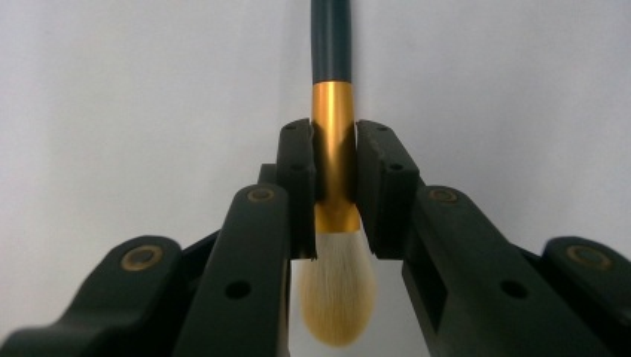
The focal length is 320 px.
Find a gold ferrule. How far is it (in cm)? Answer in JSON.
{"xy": [334, 118], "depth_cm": 9.8}
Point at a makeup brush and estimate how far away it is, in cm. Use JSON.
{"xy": [335, 281], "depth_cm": 9.4}
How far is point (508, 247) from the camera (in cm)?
6.3
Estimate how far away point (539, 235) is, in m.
0.123
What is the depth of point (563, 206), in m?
0.121
